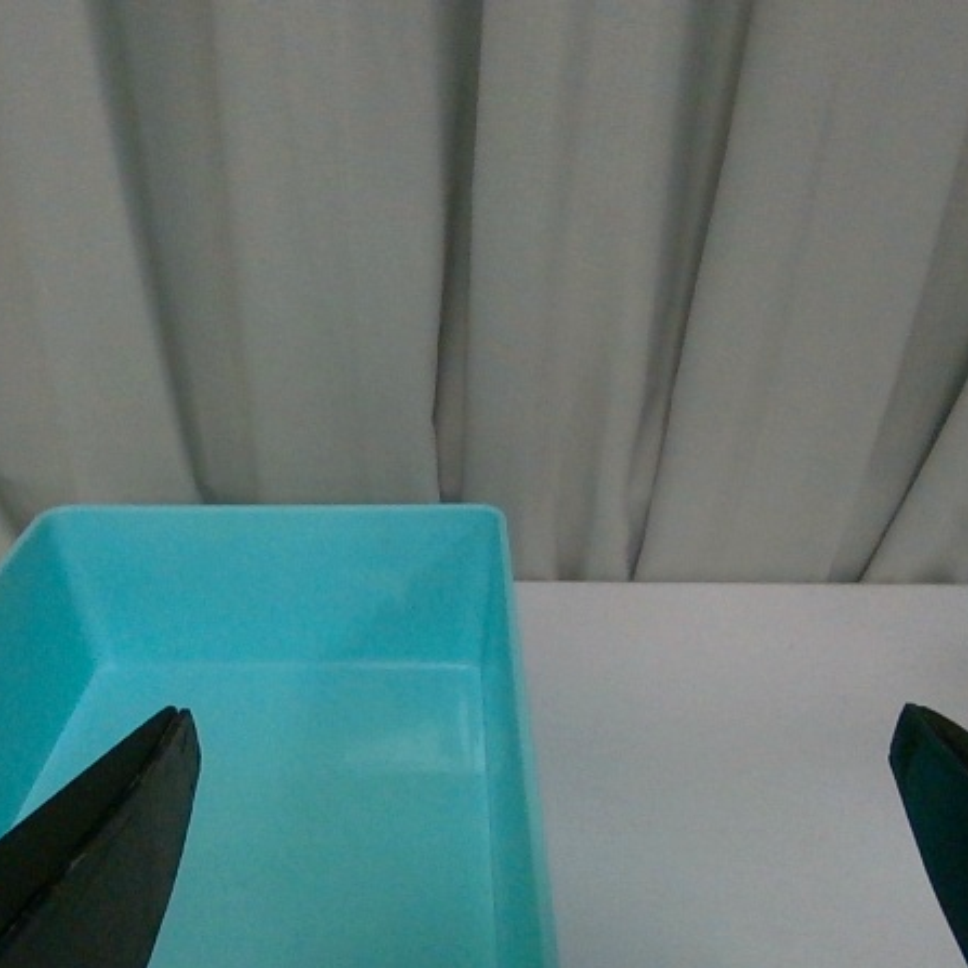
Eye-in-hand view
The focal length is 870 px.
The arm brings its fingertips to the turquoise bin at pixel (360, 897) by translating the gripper 1.9in left, 9.8in down and 6.4in forward.
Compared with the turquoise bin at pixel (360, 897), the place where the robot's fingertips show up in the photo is higher.
